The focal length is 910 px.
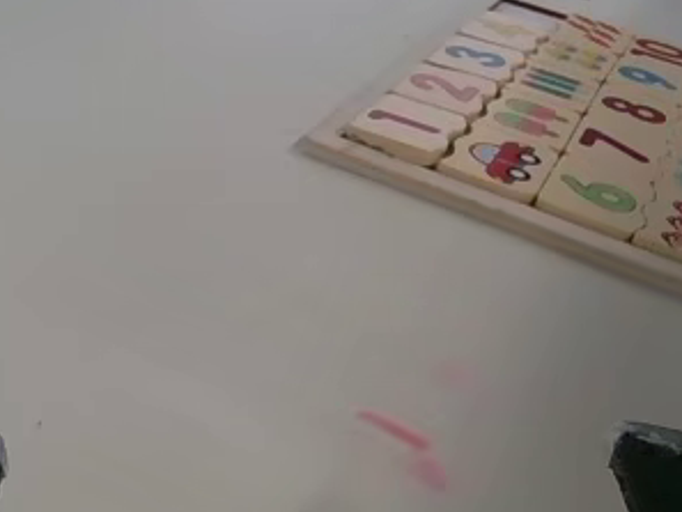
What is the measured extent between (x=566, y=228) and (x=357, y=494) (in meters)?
0.120

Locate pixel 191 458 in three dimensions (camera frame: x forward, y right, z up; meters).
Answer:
(0.152, -0.026, -0.035)

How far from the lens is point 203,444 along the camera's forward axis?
15.6cm

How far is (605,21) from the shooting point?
1.397 ft

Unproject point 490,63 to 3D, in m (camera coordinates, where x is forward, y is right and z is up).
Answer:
(0.337, 0.051, 0.067)

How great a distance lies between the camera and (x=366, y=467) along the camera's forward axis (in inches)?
6.35

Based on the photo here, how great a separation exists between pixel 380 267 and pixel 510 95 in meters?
0.120

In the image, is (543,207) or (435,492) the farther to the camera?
(543,207)

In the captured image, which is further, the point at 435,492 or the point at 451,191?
the point at 451,191

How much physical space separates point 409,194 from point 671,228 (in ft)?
0.232

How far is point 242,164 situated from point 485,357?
0.087 m

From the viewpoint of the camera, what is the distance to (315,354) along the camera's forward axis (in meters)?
0.185

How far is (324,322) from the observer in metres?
0.195

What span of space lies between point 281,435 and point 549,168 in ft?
0.468

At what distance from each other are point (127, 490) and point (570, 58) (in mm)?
270

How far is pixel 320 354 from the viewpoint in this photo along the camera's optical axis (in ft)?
0.608

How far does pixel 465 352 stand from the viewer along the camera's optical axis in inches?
7.79

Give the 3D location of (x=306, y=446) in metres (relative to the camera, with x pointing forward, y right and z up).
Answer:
(0.161, -0.006, -0.034)

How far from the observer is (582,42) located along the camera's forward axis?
1.238ft

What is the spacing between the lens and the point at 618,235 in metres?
0.251
